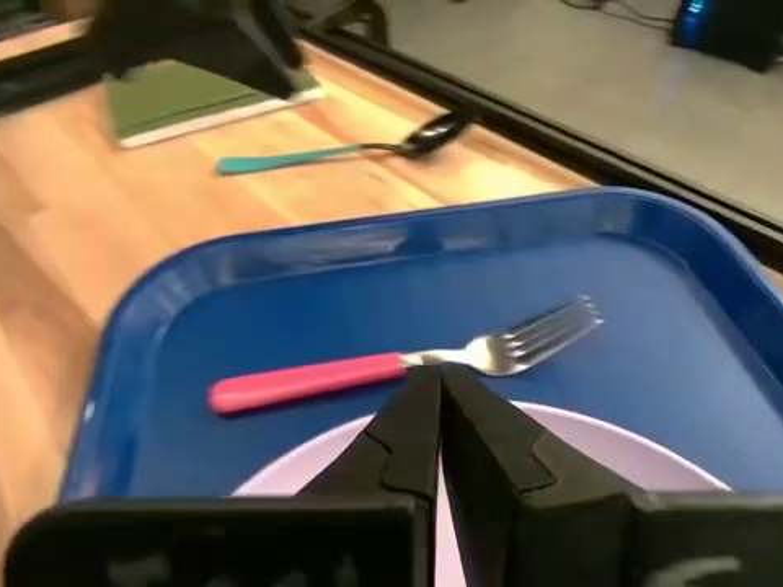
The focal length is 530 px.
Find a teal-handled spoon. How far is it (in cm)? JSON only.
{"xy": [449, 124], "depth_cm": 41.6}
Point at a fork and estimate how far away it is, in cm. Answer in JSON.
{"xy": [503, 353], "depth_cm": 27.8}
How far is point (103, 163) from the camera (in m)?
0.42
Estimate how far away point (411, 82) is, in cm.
48.1
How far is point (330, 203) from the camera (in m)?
0.38
